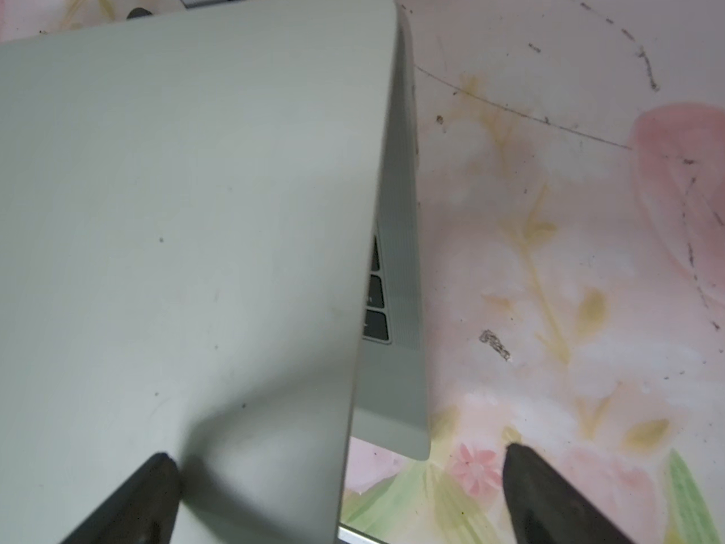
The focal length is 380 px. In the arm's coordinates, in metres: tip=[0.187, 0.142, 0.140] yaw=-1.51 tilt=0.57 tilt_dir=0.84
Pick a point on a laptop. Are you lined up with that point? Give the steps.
Laptop: pixel (114, 189)
Going straight down, the gripper lands at: (340, 472)
Offset right in the picture ≈ -0.077 m
Offset up in the picture ≈ 0.068 m
Picture right, in the arm's axes = (cos(yaw), sin(yaw)) = (cos(-1.51), sin(-1.51)) = (0.061, -0.998)
Picture up, in the arm's axes = (-sin(yaw), cos(yaw)) = (0.998, 0.061)
Move = offset right * picture right + offset up * picture up = -0.077 * (0.061, -0.998) + 0.068 * (0.998, 0.061) = (0.063, 0.081) m
Goal = tip + move = (0.187, 0.142) + (0.063, 0.081) = (0.250, 0.223) m
Distance to move = sqrt(0.063^2 + 0.081^2) = 0.103 m
Lined up (within 0.02 m)? 0.103 >= 0.02, so no
